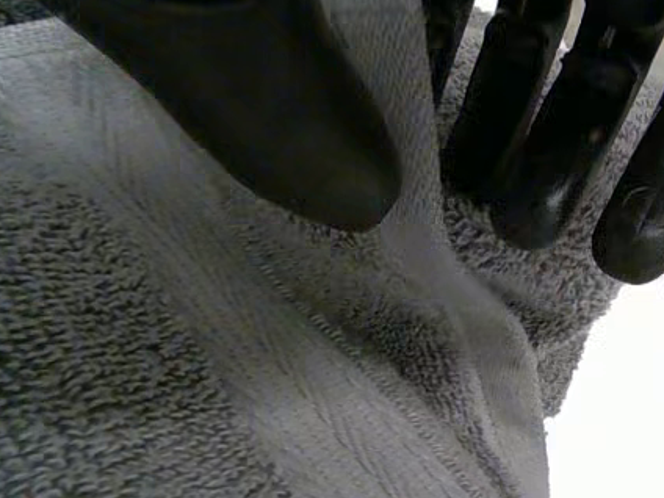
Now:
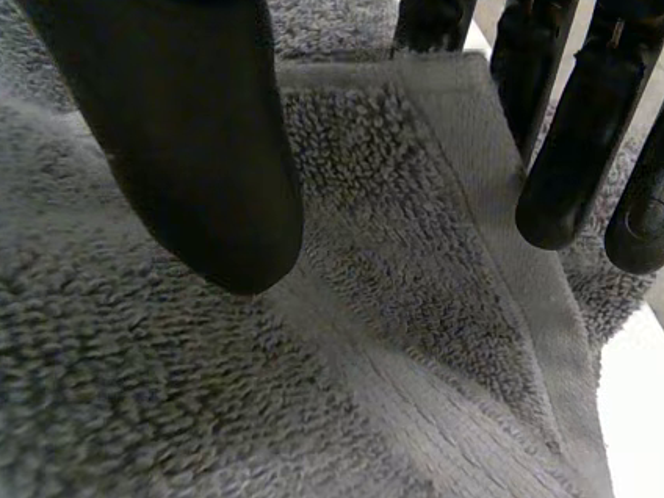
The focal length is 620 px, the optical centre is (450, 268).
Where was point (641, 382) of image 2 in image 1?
[649, 357]
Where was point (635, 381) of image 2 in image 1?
[642, 355]
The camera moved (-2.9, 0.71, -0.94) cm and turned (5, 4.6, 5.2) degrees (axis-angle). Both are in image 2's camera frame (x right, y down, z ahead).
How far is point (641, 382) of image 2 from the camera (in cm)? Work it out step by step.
Match in image 1: (649, 357)
Lens distortion: small
Without the rotation = (649, 357) rotated by (-5, -4.6, -5.2) degrees = (608, 394)
Disparity in x = 608 - 641 = -33 px
Pixels from centre = 608 - 450 = 158 px
Depth = (focal length · move right - pixels from centre · move ahead) / disparity = (620 · (-2.9) - 158 · (-0.94)) / (-33) = (-1798 - (-148.52)) / (-33) = -1649.48 / (-33) = 50.0 cm
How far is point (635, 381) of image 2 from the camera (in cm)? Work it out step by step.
Match in image 1: (642, 355)
Lens distortion: small
Without the rotation = (642, 355) rotated by (-5, -4.6, -5.2) degrees = (601, 393)
Disparity in x = 601 - 635 = -34 px
Pixels from centre = 601 - 450 = 151 px
Depth = (focal length · move right - pixels from centre · move ahead) / disparity = (620 · (-2.9) - 151 · (-0.94)) / (-34) = (-1798 - (-141.94)) / (-34) = -1656.06 / (-34) = 48.7 cm
